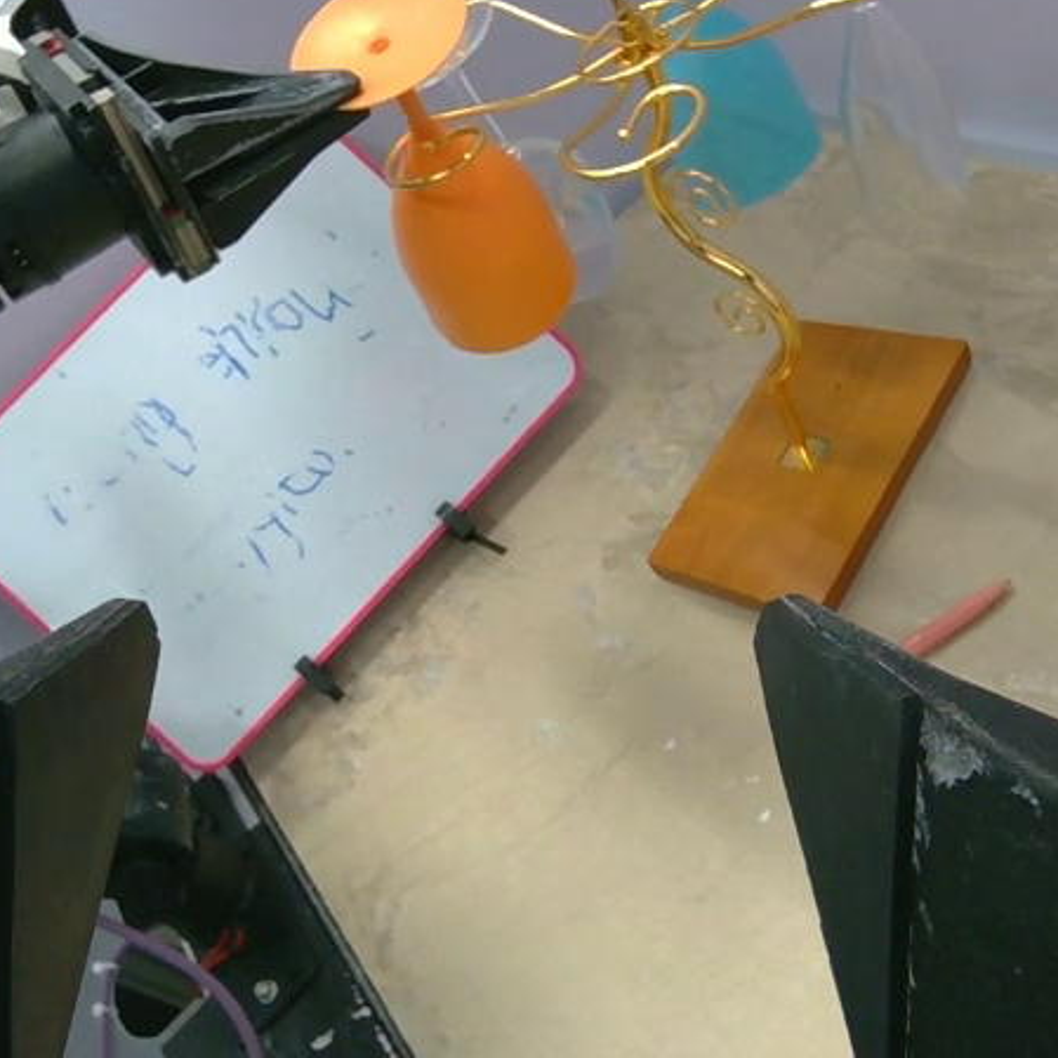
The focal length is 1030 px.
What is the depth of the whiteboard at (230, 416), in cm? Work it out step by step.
True span ≈ 29.3 cm
Endpoints: (108, 301), (399, 576)
Apparent span = √((399 − 108)² + (576 − 301)²) = 400 px
Distance = focal length × true span ÷ apparent span = 1030 × 29.3 ÷ 400 = 75.4 cm
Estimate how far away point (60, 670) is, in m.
0.115
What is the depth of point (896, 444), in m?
0.616
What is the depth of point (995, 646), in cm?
53.7
